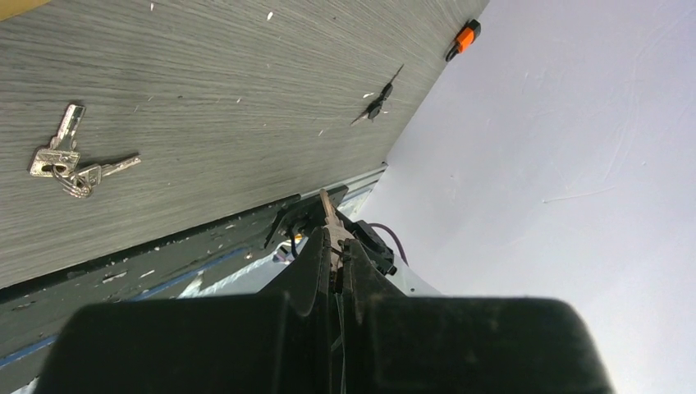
(1) Range to the point at column 239, row 23?
Solution: 211 mm
(2) Find the depth of the point at column 522, row 309.
Solution: 34 mm
(3) Could you estimate how far the point at column 17, row 332 is from the camera?
Solution: 227 mm
